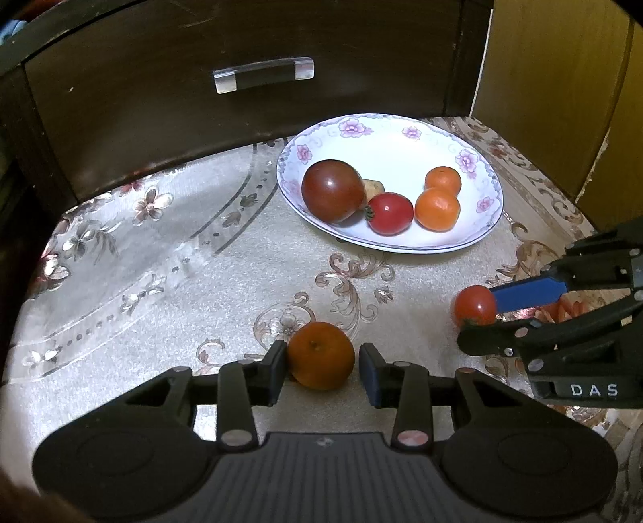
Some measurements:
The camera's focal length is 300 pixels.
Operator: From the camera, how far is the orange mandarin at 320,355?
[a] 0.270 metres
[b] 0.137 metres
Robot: b
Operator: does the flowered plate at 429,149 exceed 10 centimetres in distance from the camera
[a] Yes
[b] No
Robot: a
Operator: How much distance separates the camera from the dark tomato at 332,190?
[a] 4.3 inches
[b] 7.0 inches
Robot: b
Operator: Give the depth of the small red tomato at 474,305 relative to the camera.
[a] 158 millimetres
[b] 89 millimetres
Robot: a
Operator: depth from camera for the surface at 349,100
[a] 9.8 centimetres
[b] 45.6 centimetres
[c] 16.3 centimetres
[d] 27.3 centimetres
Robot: d
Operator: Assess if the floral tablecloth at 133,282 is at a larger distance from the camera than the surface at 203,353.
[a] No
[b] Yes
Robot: b
